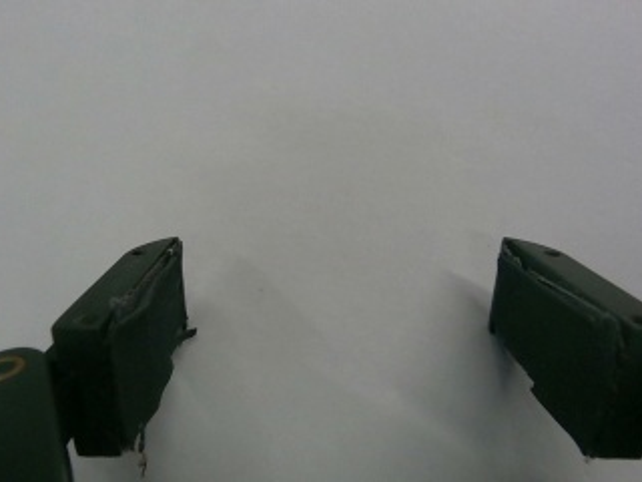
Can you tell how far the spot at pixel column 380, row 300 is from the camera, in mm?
About 130mm.
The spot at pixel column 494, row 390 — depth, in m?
About 0.123m.
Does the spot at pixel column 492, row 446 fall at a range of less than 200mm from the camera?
Yes.
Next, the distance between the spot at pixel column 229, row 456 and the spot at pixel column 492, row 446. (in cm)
About 7.0cm.
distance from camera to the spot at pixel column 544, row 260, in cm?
About 8.7cm.
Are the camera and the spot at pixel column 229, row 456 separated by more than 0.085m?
Yes.
